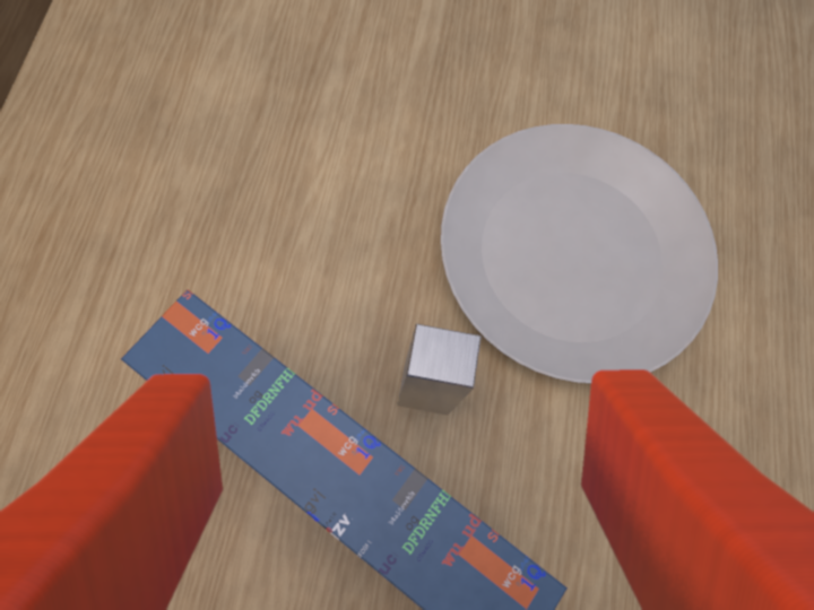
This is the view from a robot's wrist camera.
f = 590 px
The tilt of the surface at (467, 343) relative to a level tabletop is 0°.
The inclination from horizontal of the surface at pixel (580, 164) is 26°.
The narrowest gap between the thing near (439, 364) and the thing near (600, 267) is 24 millimetres.
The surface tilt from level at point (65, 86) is 0°.
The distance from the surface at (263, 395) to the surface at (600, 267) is 234 millimetres.
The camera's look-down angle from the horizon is 72°.
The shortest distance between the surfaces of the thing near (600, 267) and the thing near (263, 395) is 88 millimetres.
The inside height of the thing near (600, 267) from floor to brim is 15 millimetres.
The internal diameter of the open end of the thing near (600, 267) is 167 millimetres.
